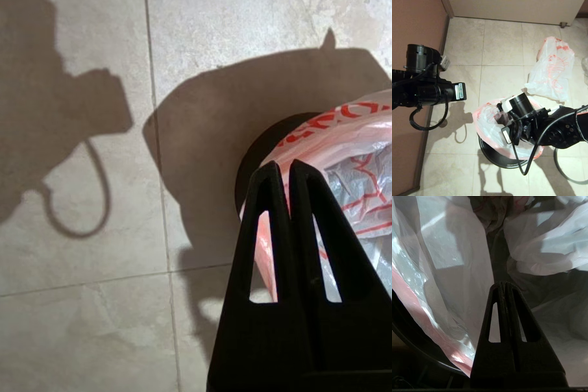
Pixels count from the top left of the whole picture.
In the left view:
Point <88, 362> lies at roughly 57.3 cm from the camera.
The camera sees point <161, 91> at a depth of 48.4 cm.
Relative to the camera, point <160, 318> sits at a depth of 56.7 cm.
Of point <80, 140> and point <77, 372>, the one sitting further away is point <77, 372>.
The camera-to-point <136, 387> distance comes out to 59.3 cm.
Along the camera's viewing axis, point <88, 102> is 47.8 cm out.
